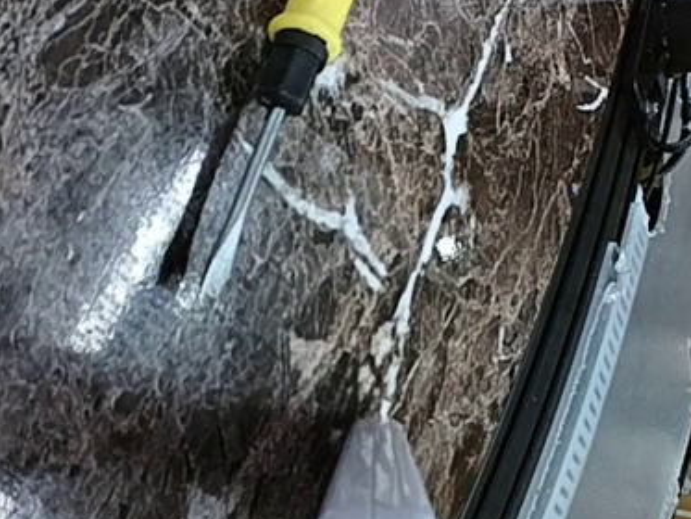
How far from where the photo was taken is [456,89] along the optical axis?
22.8cm

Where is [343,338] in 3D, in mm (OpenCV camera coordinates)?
(-1, 23, 188)

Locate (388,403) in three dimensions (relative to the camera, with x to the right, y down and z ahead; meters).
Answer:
(0.014, 0.047, 0.207)

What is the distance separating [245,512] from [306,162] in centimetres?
9.7

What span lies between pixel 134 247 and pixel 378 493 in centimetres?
7.9

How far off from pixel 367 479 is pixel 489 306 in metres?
0.173

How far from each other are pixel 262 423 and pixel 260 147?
0.072 metres

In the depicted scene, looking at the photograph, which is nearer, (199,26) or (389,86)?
(199,26)

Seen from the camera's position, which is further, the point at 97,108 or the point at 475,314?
the point at 475,314

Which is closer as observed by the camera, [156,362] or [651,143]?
[156,362]

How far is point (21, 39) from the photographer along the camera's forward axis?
11.0 centimetres

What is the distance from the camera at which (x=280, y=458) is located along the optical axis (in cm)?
17.1

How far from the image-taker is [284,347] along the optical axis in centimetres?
17.0

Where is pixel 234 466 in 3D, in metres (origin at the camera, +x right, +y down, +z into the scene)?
(-0.029, 0.054, 0.158)

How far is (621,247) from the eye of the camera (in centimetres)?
38.6

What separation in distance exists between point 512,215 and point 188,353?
0.544 ft

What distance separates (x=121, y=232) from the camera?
132 mm

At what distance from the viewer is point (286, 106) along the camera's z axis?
14.8 centimetres

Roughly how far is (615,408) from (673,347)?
0.181 m

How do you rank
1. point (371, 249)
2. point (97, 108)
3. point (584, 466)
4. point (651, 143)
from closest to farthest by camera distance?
point (97, 108)
point (371, 249)
point (584, 466)
point (651, 143)

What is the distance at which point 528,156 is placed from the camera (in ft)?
0.908

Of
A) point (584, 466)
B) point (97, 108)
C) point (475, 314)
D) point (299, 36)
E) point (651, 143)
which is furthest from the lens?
point (651, 143)

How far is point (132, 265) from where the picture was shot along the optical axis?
0.440ft
